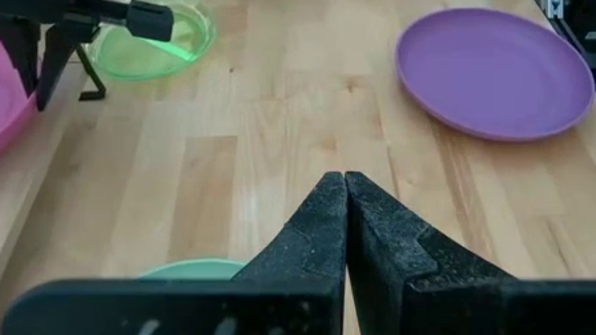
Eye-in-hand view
Pulling the green translucent plate near (132,59) to centre it in the picture: is the leading edge its right or left side?
right
Would you need to add to the green translucent plate near (132,59)'s x-coordinate to reach the centre's x?
yes
